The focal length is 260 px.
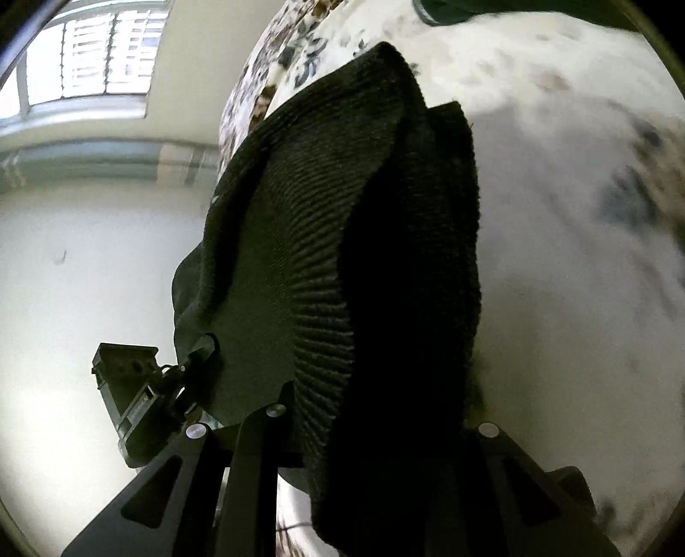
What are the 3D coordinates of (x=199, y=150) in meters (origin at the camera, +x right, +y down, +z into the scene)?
(-1.001, -1.024, 1.520)

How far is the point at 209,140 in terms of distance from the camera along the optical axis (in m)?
1.433

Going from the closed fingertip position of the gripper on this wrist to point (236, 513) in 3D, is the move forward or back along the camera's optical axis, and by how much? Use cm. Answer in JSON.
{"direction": "back", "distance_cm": 8.9}

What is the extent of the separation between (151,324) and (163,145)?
126.2 centimetres

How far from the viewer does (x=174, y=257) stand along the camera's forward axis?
5.566 feet

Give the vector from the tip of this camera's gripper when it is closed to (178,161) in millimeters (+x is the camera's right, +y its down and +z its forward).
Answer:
(-1116, -951, 1310)

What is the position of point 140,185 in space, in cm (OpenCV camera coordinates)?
(-156.4, -85.1, 153.9)

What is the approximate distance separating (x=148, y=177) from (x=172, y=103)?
2.254ft

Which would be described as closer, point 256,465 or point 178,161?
point 256,465

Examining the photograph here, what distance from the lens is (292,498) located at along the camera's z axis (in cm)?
18.6

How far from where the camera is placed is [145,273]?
152.2 cm

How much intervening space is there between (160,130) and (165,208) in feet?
2.225

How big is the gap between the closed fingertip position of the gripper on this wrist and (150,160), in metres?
2.007

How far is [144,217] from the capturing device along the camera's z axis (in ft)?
5.186

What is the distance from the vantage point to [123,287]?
1389 millimetres

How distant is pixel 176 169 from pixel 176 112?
497 mm

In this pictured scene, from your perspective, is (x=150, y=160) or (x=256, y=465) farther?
(x=150, y=160)

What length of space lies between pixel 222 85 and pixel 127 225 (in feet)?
4.032

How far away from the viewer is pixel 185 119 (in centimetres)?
117.5

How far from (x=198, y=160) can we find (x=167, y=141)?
0.952 ft

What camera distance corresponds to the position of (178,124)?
1.202 m

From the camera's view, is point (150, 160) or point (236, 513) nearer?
point (236, 513)

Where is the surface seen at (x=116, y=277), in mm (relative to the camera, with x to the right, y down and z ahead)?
(-1540, -116, 1367)

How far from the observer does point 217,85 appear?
97.9 centimetres
